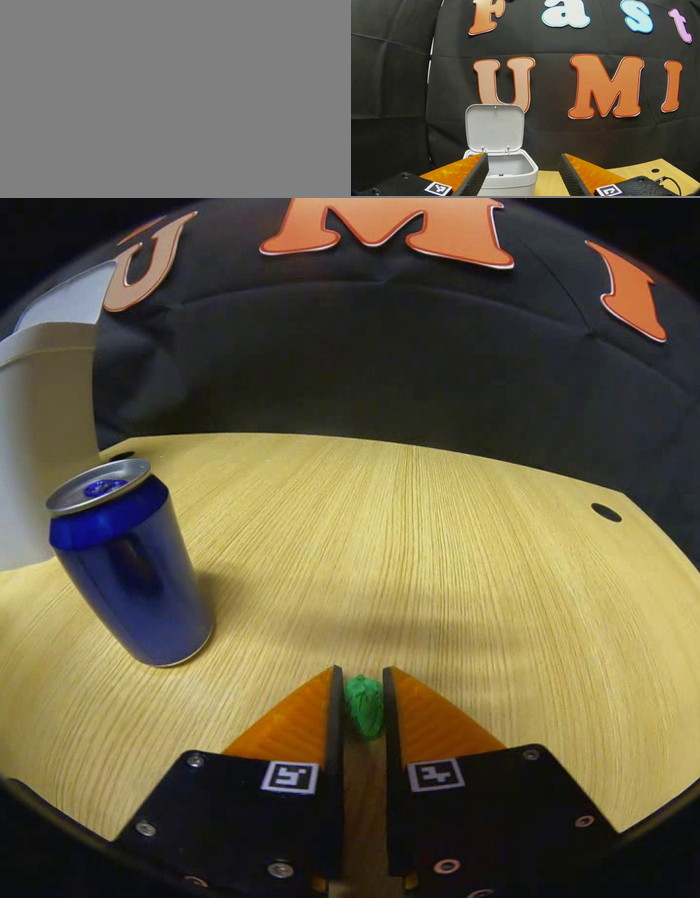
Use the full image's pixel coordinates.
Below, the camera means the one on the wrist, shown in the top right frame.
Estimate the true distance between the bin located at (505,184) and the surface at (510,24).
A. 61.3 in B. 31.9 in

B

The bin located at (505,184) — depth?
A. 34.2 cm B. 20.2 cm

A

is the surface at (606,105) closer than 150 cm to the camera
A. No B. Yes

B

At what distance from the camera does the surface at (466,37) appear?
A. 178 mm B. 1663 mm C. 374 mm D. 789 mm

D

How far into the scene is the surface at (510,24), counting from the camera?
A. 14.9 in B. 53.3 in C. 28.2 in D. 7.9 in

C

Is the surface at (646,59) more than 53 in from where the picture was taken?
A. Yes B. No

B

